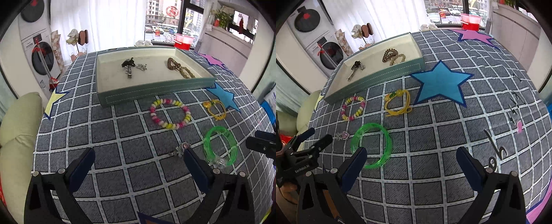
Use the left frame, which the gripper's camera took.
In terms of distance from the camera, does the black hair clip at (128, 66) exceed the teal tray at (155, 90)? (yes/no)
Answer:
yes
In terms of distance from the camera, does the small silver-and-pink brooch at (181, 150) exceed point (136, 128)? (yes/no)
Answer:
no
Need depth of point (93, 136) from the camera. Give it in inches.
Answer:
~5.9 inches
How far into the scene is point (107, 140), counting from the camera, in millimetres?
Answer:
~147 millimetres
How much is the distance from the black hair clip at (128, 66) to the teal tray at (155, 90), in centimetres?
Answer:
~12.0 centimetres
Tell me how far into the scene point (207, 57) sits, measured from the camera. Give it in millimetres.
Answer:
~401 millimetres
